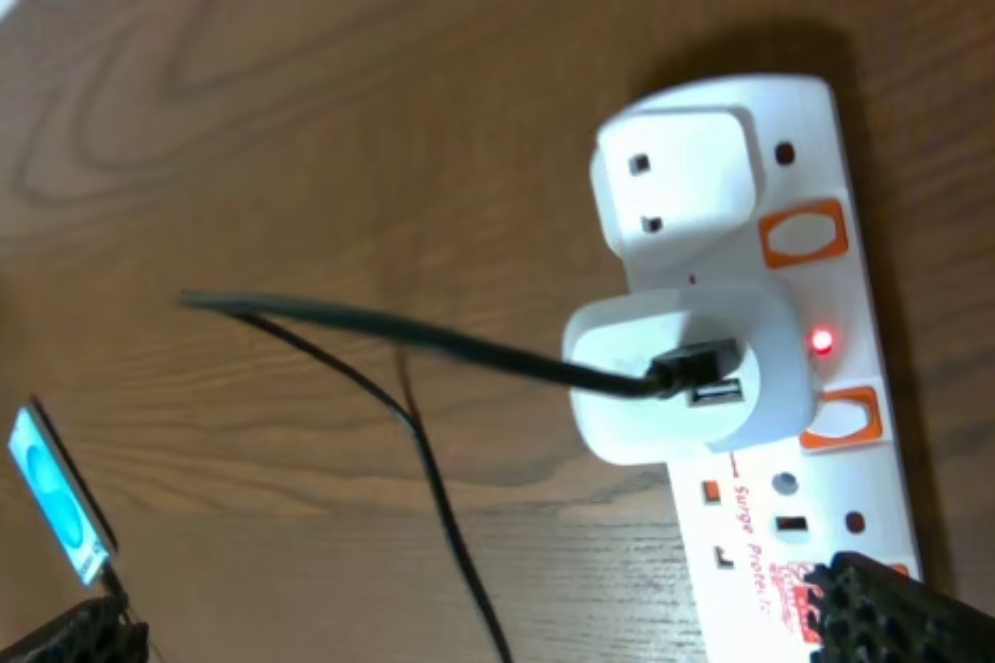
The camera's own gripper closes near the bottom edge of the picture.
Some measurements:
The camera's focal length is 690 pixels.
Q: In the wrist cam view, is the white adapter at <719, 177> up or down from where the gripper points, and by how much?
[a] 4.2 cm down
[b] 4.2 cm up
A: [b] 4.2 cm up
Q: State the lateral offset of the white adapter at <719, 177> with respect to the gripper tips.
[a] 7.7 cm to the left
[b] 7.7 cm to the right
A: [b] 7.7 cm to the right
Q: How far sideways must you move the gripper to be aligned with the small red light?
[a] 10.8 cm to the left
[b] 10.8 cm to the right
A: [b] 10.8 cm to the right
Q: How far does the arm still need to advance before the fingertips are even with the small red light?
[a] 6.7 cm
[b] 11.2 cm
A: [b] 11.2 cm
Q: What's the approach distance from the fingertips to the white adapter at <719, 177>?
[a] 13.2 cm
[b] 20.9 cm
[c] 8.4 cm
A: [a] 13.2 cm
